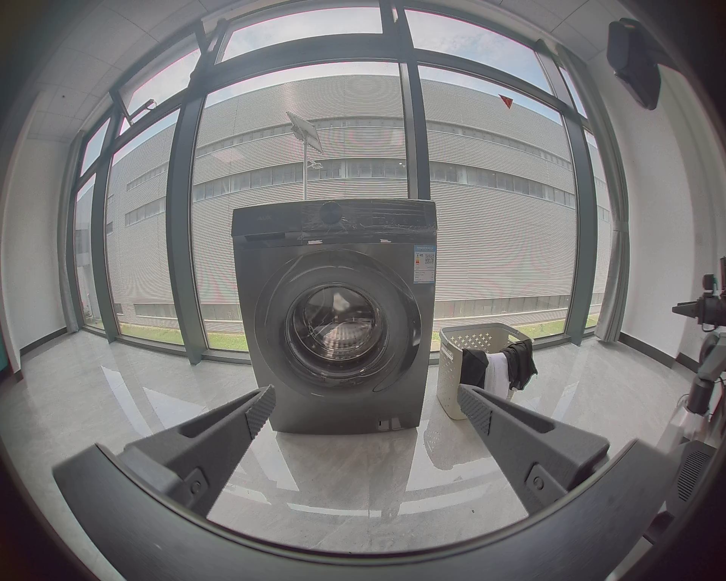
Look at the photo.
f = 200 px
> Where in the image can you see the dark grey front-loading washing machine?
(335, 318)
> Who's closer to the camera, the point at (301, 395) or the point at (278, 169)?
the point at (301, 395)
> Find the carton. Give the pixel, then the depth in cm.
not found
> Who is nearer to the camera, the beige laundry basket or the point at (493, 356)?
the point at (493, 356)
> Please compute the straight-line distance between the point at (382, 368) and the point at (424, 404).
42.4 centimetres
